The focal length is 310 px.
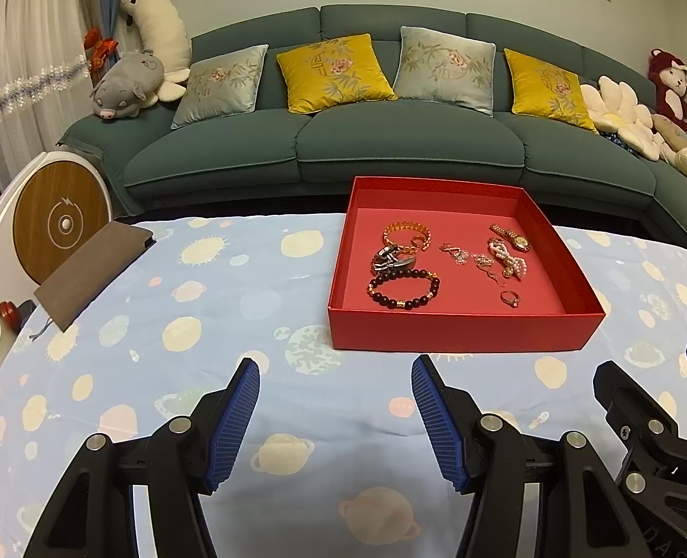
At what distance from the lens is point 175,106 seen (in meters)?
1.129

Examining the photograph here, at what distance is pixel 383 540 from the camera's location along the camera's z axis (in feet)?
0.447

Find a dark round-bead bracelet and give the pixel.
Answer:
(404, 290)

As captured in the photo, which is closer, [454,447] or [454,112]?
[454,447]

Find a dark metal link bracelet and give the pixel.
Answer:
[391,260]

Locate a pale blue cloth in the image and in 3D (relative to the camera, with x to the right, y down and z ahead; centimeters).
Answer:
(246,301), at (-9.7, 2.3, 30.0)

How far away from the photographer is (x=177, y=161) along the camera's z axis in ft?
2.876

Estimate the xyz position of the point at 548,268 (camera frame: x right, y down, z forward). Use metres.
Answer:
(0.237, -0.014, 0.299)

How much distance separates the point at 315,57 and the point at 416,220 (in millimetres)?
1047

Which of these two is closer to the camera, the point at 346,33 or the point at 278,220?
the point at 278,220

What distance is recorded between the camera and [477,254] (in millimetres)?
334

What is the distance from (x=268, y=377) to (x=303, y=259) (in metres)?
0.151

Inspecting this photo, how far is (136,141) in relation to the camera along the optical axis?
3.109ft

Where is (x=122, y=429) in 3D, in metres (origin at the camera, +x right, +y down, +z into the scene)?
(-0.188, 0.127, 0.189)

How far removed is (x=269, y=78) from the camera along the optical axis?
1117 mm

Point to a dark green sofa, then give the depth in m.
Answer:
[386, 147], 0.809 m

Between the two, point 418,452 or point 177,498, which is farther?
point 418,452

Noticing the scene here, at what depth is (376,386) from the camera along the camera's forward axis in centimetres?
22.3

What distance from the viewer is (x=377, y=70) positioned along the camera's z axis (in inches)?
41.05

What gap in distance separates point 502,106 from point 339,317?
4.306 feet

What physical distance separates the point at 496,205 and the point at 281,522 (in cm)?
43.2

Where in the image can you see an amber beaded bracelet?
(408, 235)
